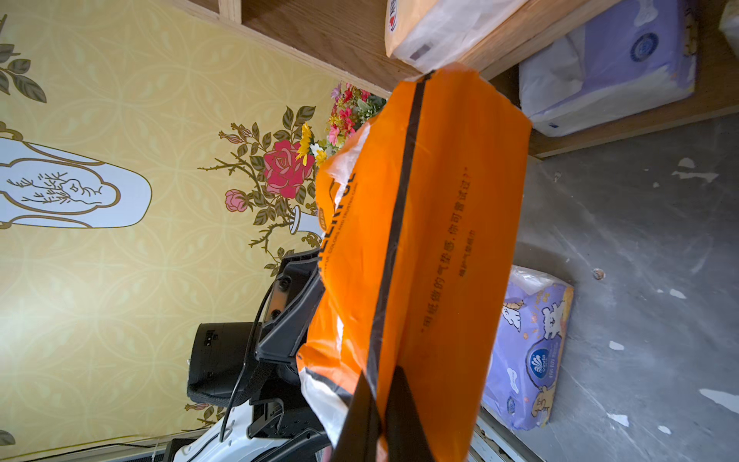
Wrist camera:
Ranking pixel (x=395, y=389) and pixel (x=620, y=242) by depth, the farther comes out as pixel (x=620, y=242).
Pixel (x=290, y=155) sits 60 centimeters from the camera.
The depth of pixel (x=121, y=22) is 45 centimeters.
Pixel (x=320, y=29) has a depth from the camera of 18 centimeters.
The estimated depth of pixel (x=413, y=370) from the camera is 9 centimeters.
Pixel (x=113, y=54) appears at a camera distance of 45 centimeters.
